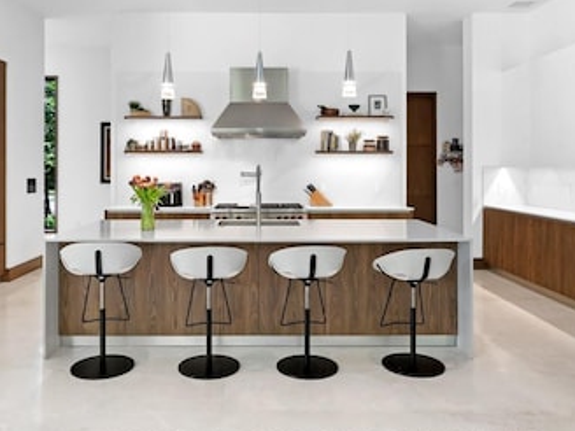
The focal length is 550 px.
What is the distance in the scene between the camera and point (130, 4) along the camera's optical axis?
6.15m

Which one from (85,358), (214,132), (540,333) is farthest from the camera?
(214,132)

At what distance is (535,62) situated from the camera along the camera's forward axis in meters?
6.09

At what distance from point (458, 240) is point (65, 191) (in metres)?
6.49

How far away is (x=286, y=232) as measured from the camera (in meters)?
4.02

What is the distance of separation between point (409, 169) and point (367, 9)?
2.82 m

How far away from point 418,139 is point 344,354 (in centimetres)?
518

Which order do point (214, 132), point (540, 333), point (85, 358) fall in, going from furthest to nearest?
point (214, 132)
point (540, 333)
point (85, 358)

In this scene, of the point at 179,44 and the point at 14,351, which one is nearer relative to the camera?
the point at 14,351

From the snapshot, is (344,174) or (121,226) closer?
(121,226)

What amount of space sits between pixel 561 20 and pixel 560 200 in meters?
1.97

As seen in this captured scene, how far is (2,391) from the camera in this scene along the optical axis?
332 centimetres

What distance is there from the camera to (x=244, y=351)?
4042 mm

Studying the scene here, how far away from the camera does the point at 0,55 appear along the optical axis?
5.72 m

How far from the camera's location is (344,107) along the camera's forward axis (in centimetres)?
670

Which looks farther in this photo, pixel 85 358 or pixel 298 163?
pixel 298 163

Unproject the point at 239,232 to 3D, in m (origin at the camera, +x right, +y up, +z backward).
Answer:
(-0.36, -0.11, -4.04)

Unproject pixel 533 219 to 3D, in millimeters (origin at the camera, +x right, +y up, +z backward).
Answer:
(2528, -20, -5877)

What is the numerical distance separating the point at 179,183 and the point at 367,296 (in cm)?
331

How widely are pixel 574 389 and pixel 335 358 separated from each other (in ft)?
4.72

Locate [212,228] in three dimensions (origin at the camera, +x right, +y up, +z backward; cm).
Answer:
(-58, -9, -424)

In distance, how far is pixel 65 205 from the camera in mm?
8446

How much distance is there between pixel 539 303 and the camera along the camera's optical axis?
5.52m
